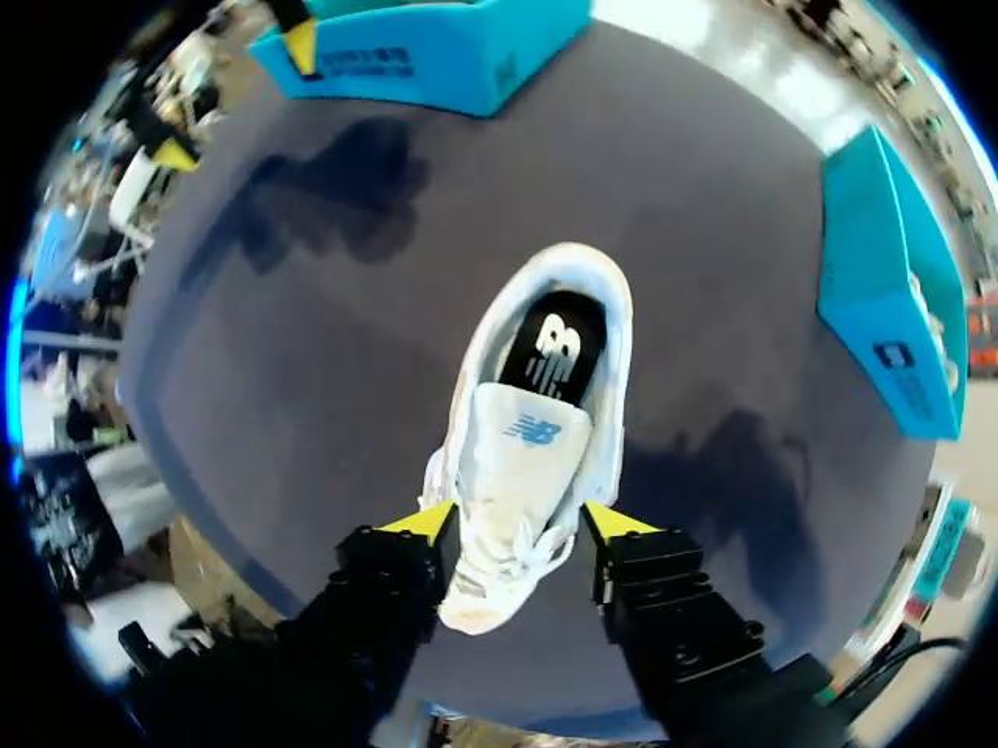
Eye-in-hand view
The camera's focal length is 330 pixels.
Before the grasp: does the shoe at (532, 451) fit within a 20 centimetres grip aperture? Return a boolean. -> true
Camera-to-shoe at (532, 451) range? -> ~16 centimetres
